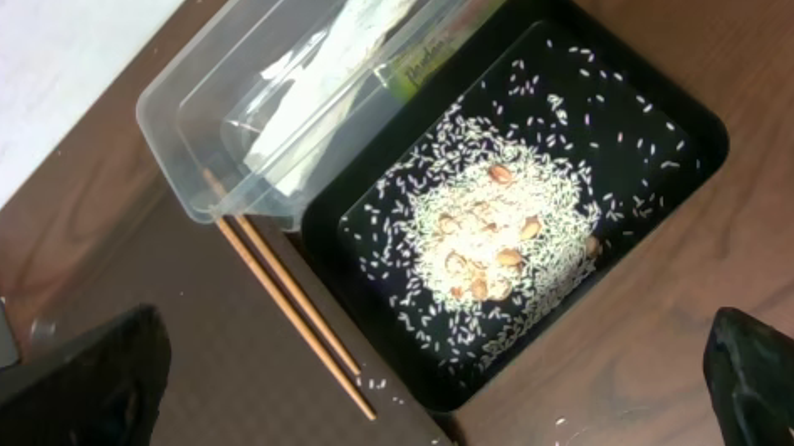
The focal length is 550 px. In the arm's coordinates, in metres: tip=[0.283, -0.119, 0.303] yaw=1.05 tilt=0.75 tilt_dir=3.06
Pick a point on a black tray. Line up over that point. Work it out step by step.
Black tray: pixel (653, 129)
Spot straight below the gripper: (596, 303)
Gap right in the picture: about 0.047 m
Gap up in the picture: about 0.119 m
Picture right, in the arm's axes = (cos(yaw), sin(yaw)) = (cos(1.05), sin(1.05)) = (0.498, 0.867)
Picture up, in the arm's axes = (-sin(yaw), cos(yaw)) = (-0.867, 0.498)
Move = gap right * picture right + gap up * picture up = 0.047 * (0.498, 0.867) + 0.119 * (-0.867, 0.498) = (-0.080, 0.100) m
New position = tip + move = (0.283, -0.119) + (-0.080, 0.100) = (0.203, -0.019) m
Length of the move = sqrt((-0.080)^2 + 0.100^2) = 0.128 m
Lined up before the move (within 0.02 m)? 0.128 >= 0.02, so no
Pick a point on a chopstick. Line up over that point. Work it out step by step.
Chopstick: pixel (297, 319)
Spot straight below the gripper: (596, 303)
Gap right in the picture: about -0.238 m
Gap up in the picture: about -0.015 m
Picture right, in the arm's axes = (cos(yaw), sin(yaw)) = (cos(1.05), sin(1.05)) = (0.498, 0.867)
Picture up, in the arm's axes = (-sin(yaw), cos(yaw)) = (-0.867, 0.498)
Move = gap right * picture right + gap up * picture up = -0.238 * (0.498, 0.867) + (-0.015) * (-0.867, 0.498) = (-0.106, -0.214) m
New position = tip + move = (0.283, -0.119) + (-0.106, -0.214) = (0.177, -0.333) m
Length of the move = sqrt((-0.106)^2 + (-0.214)^2) = 0.239 m
Lined up before the move (within 0.02 m)? 0.239 >= 0.02, so no
